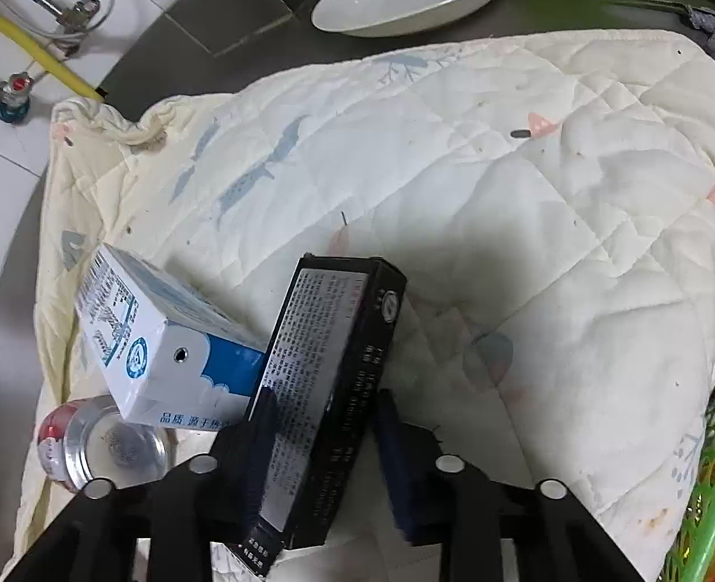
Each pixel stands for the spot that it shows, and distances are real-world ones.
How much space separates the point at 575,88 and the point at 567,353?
5.02 inches

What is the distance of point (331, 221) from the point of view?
0.550 ft

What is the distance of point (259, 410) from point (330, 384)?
23mm

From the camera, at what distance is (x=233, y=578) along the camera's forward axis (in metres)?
0.120

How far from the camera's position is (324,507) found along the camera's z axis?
0.346 feet

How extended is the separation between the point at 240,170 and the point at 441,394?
196 mm

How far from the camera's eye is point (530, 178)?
0.416 feet

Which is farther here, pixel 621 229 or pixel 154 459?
pixel 154 459

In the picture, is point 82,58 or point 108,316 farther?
point 82,58

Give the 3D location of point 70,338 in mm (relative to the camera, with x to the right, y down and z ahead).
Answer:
(-307, 47, 287)

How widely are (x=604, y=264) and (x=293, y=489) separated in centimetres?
12.8

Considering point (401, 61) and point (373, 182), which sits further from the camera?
point (401, 61)

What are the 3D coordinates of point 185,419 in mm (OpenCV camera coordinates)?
(-63, 47, 114)

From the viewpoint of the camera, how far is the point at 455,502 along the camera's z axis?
0.211ft

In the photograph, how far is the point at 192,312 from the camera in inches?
4.99

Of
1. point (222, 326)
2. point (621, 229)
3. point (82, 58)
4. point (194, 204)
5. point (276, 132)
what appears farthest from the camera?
point (82, 58)

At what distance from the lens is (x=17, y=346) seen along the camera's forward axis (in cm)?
25.4

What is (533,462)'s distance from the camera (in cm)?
9.3

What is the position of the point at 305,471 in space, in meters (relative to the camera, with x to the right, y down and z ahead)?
(-0.015, 0.056, 0.099)

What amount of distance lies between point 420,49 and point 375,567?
273 mm

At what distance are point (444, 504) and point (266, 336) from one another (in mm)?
115

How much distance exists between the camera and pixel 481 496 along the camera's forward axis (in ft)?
0.213

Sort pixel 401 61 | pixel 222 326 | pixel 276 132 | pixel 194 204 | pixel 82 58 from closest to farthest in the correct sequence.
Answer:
pixel 222 326
pixel 401 61
pixel 276 132
pixel 194 204
pixel 82 58
